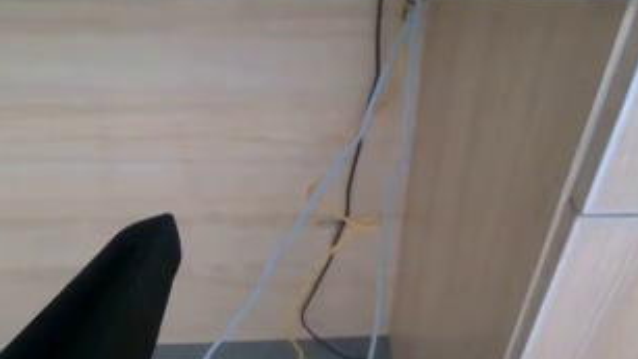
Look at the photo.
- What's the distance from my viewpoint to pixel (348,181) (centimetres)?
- 98.4 centimetres
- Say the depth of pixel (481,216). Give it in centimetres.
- 56.6 centimetres
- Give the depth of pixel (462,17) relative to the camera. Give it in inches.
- 24.6 inches
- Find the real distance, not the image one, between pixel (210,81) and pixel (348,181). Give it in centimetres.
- 23.2 centimetres
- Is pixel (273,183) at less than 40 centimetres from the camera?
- no
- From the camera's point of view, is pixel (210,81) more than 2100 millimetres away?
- no
